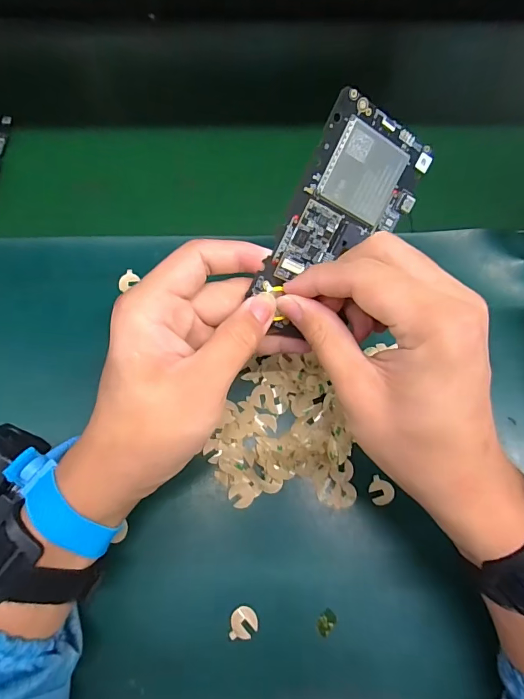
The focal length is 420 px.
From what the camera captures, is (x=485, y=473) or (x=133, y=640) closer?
(x=485, y=473)

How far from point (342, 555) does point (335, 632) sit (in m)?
0.046

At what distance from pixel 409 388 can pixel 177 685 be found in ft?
0.771

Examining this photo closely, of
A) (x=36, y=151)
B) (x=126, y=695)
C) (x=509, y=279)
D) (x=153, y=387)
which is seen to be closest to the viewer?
(x=153, y=387)

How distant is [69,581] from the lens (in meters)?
0.219

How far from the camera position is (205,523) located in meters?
0.289

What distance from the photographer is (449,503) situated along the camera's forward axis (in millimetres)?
197

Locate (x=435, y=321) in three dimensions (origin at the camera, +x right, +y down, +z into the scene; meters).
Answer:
(0.072, -0.011, 0.172)

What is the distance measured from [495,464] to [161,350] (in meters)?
0.169

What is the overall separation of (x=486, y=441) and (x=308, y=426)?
0.441ft

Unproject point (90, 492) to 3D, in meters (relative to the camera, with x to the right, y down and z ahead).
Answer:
(-0.085, 0.071, 0.207)

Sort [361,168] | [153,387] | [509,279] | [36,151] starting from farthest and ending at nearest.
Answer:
[36,151]
[509,279]
[361,168]
[153,387]

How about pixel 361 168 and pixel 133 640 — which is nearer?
pixel 361 168

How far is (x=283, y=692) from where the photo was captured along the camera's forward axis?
25.6 centimetres

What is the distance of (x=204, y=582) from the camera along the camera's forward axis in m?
0.278

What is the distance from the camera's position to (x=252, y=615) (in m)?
0.271

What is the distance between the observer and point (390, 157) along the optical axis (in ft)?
0.716

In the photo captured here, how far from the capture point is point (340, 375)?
0.689 ft

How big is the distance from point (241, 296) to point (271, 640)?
0.719 feet

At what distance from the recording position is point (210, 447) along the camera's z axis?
30.2 centimetres

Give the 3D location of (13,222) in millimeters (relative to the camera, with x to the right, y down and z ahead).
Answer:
(-224, -114, 374)

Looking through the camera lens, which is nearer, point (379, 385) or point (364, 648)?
point (379, 385)

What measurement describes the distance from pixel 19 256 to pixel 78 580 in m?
0.247
